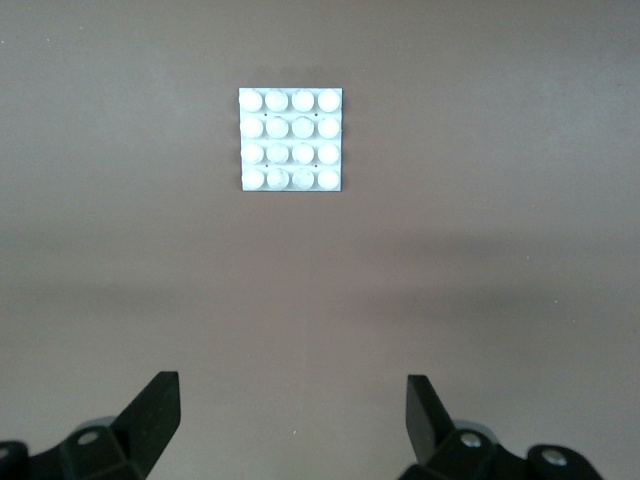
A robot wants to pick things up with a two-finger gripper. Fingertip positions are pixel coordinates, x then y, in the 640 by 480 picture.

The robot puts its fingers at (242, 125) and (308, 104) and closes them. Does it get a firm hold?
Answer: No

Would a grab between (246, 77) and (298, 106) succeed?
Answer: No

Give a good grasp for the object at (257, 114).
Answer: [[234, 120], [295, 120]]

